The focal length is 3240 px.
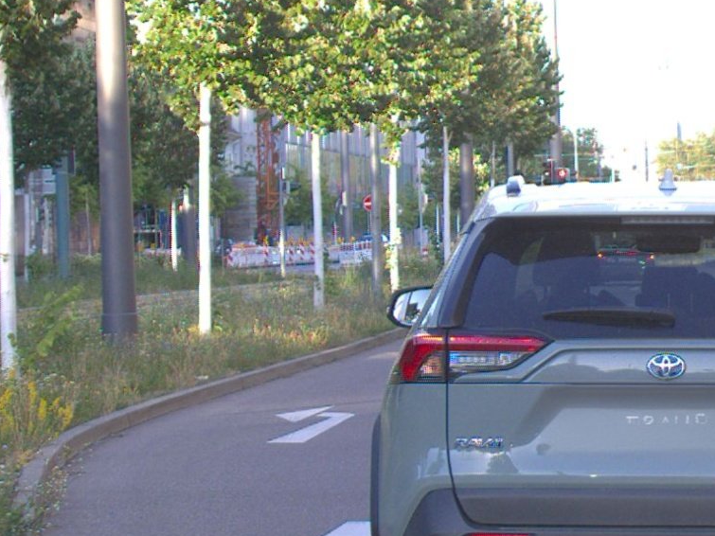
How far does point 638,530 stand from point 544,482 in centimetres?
29

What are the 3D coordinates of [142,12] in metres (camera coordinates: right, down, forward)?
(-2.13, -2.52, 32.36)

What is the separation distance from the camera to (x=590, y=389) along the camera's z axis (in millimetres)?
8906

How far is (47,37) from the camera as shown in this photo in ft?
90.2

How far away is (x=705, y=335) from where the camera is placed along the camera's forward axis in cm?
954

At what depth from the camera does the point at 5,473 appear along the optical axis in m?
17.2

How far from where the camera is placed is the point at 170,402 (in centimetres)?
2788

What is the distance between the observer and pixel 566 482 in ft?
29.2

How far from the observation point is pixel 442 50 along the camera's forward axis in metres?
47.9

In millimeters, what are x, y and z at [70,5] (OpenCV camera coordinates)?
(-2428, -2206, 27589)

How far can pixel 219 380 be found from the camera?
1204 inches

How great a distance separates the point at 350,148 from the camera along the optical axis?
47.4 metres

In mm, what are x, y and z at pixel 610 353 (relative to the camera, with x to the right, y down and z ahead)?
(696, 235, 8905)
